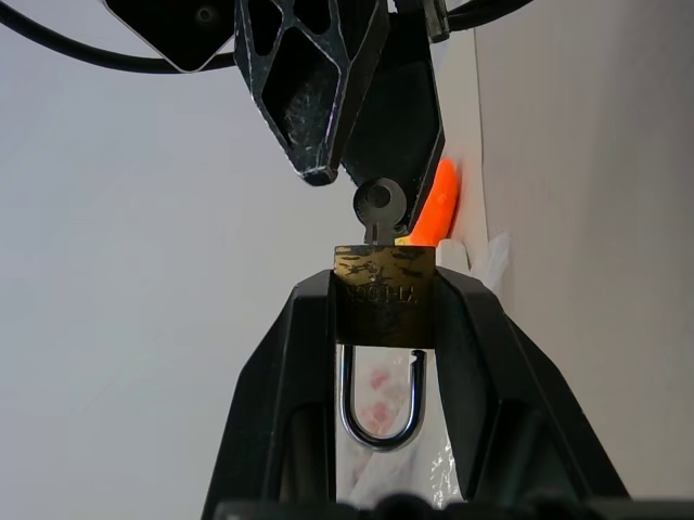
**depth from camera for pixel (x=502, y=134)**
14.8 in

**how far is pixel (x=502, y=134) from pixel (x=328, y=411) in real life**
14.6 in

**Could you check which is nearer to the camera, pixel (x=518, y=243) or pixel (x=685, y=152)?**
pixel (x=685, y=152)

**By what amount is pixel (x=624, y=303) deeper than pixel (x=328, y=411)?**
4.8 in

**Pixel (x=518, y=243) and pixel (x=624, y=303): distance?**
4.8 in

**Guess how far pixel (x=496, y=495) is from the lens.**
2.6 in

